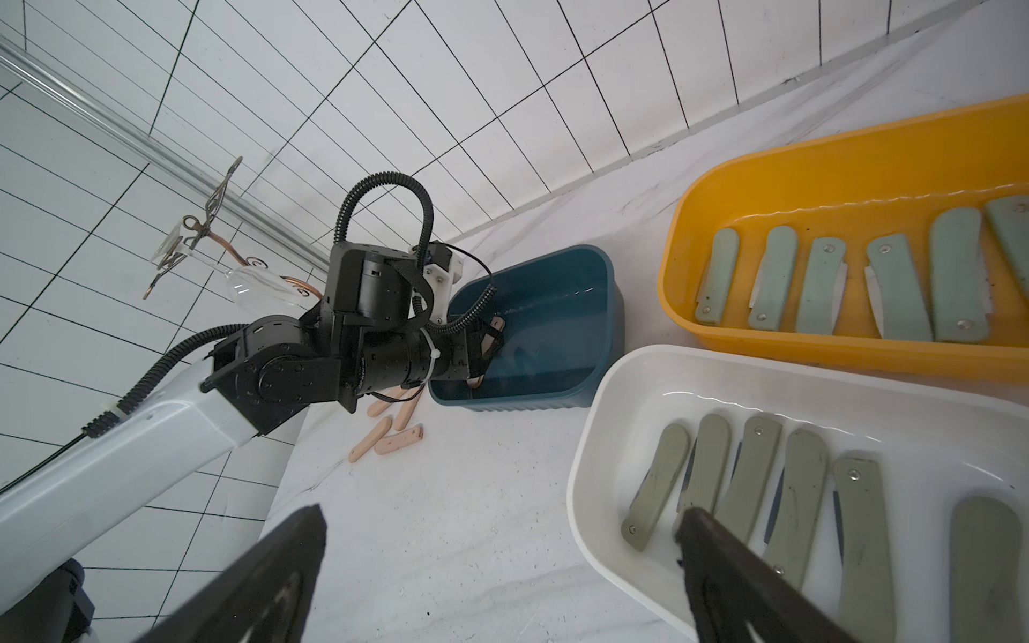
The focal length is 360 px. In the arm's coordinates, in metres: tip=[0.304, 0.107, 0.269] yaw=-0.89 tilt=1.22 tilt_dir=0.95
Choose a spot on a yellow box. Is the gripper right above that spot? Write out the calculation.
Yellow box: pixel (859, 186)
Where the gripper would land: (712, 591)
Offset right in the picture ≈ 0.199 m
Offset up in the picture ≈ 0.243 m
Picture right, in the arm's axes = (cos(yaw), sin(yaw)) = (cos(-0.89), sin(-0.89)) = (0.629, -0.777)
Picture up, in the arm's axes = (-sin(yaw), cos(yaw)) = (0.777, 0.629)
Move = offset right × picture right + offset up × picture up = 0.199 × (0.629, -0.777) + 0.243 × (0.777, 0.629) = (0.314, -0.002) m
New position = tip + move = (0.304, 0.107) + (0.314, -0.002) = (0.618, 0.105) m
Distance to move = √(0.314² + (-0.002)²) = 0.314 m
Lined up (within 0.02 m)? 0.314 ≥ 0.02, so no
